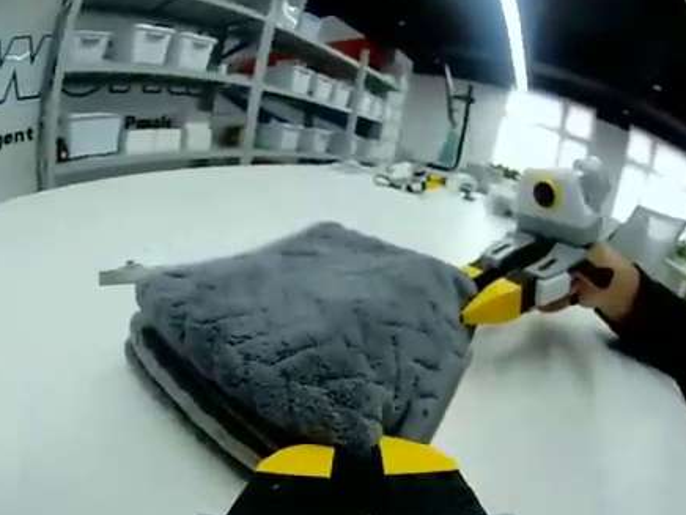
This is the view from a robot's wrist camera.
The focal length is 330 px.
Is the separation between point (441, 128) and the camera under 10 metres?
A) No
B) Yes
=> B
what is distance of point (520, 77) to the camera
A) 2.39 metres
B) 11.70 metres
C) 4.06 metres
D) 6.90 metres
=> C
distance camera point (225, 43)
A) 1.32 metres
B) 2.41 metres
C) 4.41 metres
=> B
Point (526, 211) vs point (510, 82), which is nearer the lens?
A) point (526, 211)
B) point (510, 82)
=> A
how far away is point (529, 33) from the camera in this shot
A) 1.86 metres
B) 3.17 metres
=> B
